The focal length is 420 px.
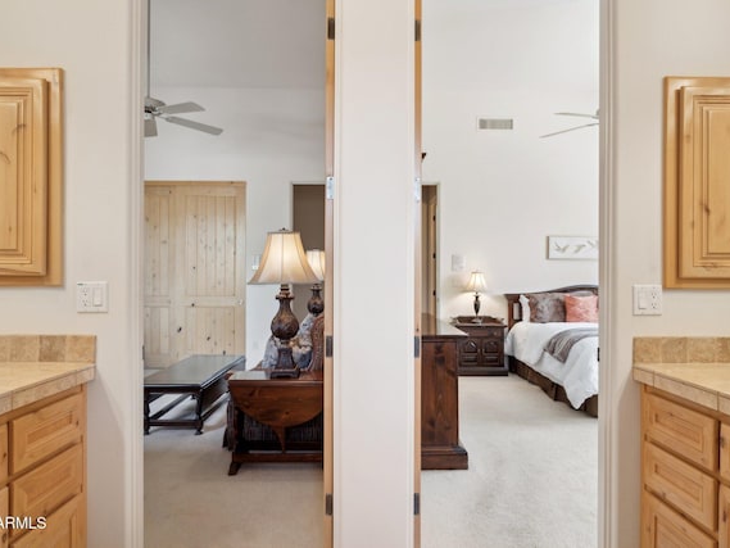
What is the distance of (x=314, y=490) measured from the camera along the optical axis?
2384 millimetres

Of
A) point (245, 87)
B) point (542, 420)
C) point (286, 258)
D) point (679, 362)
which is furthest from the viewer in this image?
point (245, 87)

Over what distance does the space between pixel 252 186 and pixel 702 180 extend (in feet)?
14.5

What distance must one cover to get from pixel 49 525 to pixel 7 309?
773 millimetres

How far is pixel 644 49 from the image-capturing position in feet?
4.99

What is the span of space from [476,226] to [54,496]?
16.9ft

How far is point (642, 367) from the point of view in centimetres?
148

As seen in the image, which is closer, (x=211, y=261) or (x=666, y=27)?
(x=666, y=27)

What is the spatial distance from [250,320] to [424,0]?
12.6 feet

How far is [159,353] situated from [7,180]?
3.94m

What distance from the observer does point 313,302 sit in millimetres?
3197

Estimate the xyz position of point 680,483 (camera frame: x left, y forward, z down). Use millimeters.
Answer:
(-1006, 1326, 667)

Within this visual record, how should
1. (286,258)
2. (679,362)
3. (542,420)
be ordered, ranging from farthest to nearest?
1. (542,420)
2. (286,258)
3. (679,362)

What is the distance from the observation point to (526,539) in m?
1.97

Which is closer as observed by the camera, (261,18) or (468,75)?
(261,18)

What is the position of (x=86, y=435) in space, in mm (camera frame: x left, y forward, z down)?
(1031, 1535, 599)

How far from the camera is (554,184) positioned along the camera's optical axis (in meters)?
5.67

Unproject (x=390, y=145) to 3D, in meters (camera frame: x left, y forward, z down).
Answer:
(-0.09, 1.54, -0.48)

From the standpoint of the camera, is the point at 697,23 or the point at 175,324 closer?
the point at 697,23

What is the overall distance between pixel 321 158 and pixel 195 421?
10.7 ft

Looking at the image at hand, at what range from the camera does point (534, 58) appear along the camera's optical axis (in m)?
4.96

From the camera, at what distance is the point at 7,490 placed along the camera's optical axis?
1193 mm

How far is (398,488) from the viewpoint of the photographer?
1.55 meters
